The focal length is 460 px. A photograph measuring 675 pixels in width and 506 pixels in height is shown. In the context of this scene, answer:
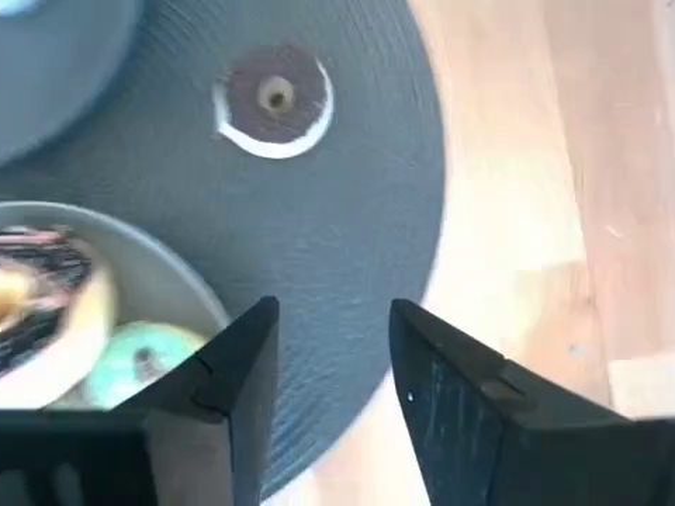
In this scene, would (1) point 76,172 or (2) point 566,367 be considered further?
(2) point 566,367

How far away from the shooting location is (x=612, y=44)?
219mm

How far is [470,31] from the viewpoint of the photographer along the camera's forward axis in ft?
0.700

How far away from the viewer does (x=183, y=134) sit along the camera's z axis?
20.1 cm

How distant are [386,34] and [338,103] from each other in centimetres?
3.8

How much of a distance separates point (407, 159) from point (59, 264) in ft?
0.494

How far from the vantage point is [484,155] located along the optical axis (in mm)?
214

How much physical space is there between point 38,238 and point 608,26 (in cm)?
26.5

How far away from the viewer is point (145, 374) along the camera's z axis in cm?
16.4

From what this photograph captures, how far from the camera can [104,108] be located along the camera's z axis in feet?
0.649

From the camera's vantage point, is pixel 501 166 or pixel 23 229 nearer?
pixel 23 229

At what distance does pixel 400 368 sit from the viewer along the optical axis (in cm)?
9.9

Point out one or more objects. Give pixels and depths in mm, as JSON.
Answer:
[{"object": "dark brown mini donut", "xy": [274, 97], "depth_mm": 204}]

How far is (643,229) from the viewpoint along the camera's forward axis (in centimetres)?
22.0

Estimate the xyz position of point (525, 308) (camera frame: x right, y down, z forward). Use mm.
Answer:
(85, 25, 215)

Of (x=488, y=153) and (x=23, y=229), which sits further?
(x=488, y=153)

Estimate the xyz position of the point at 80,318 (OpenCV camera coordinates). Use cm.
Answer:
(-9.0, 2.3, 15.2)

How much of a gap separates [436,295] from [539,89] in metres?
0.105
